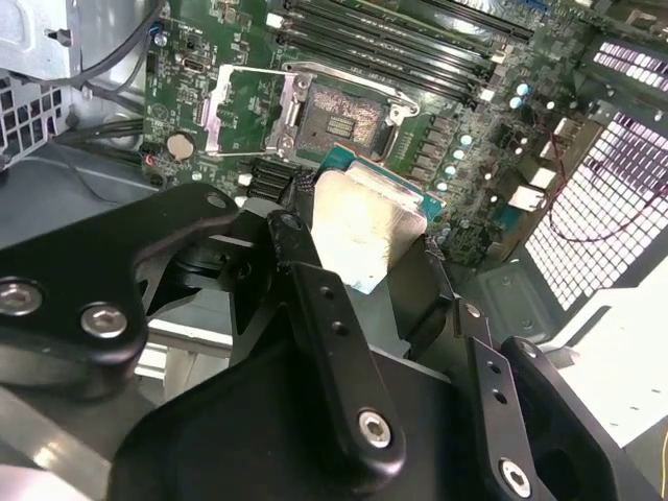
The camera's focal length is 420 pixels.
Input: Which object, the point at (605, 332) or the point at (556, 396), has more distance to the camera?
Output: Given the point at (605, 332) and the point at (556, 396), the farther one from the lens is the point at (605, 332).
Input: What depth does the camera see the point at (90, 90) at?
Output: The distance from the camera to the point at (90, 90) comes out to 31.1 cm.
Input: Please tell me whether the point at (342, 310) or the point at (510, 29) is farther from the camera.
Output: Of the point at (342, 310) and the point at (510, 29), the camera is farther from the point at (510, 29).
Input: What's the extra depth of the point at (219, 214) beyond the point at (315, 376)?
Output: From the viewpoint, the point at (219, 214) is farther than the point at (315, 376) by approximately 3.1 cm.
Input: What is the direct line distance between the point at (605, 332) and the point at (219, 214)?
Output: The vector from the point at (605, 332) to the point at (219, 214) has a length of 24.4 cm.
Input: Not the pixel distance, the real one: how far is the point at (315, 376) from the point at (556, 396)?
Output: The segment joining the point at (315, 376) and the point at (556, 396) has a length of 6.4 cm.
